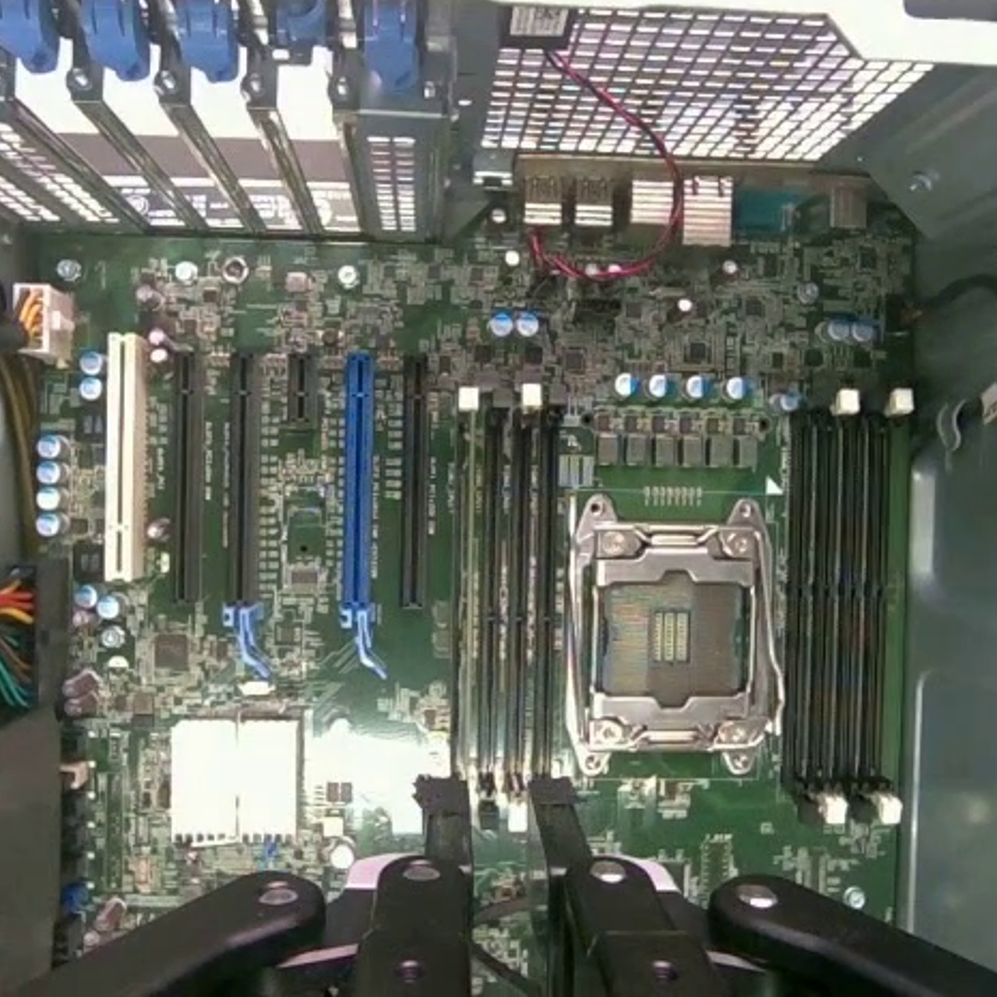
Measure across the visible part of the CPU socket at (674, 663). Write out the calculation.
Physical size ≈ 8.3 cm
Edges: (674, 524), (674, 749)
Size in the image = 749 - 524 = 225 px
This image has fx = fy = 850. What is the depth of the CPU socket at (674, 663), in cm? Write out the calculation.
Distance from the camera = focal length · physical size / size in the image = 850 · 8.3 / 225 = 31.4 cm
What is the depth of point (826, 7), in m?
0.16
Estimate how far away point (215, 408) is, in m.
0.31
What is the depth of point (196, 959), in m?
0.08
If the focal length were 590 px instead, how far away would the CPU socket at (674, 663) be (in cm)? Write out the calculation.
Distance from the camera = focal length · physical size / size in the image = 590 · 8.3 / 225 = 21.8 cm
